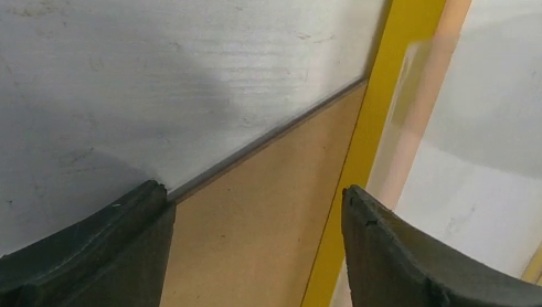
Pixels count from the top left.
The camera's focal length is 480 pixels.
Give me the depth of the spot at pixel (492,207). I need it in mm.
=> About 326 mm
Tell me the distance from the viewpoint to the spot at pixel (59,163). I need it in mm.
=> About 127 mm
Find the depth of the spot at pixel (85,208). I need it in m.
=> About 0.139 m
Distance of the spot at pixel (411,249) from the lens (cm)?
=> About 9.2 cm
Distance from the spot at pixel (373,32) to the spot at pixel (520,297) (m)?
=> About 0.124 m
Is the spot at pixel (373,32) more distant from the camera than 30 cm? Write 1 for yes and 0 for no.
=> 0
